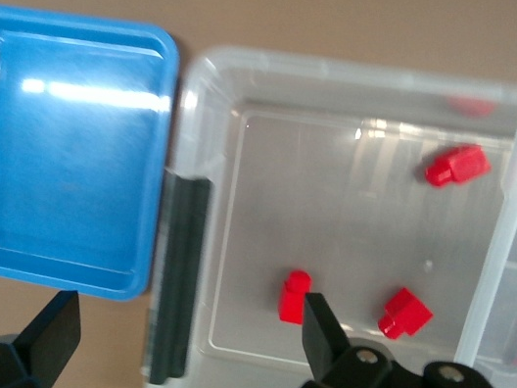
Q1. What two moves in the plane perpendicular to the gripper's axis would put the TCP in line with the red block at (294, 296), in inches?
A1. 4.0in to the right, 4.2in down

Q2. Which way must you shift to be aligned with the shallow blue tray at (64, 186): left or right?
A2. left

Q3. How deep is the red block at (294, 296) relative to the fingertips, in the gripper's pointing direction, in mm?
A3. 265mm

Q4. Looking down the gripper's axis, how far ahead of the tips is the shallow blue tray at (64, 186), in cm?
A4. 32.4cm

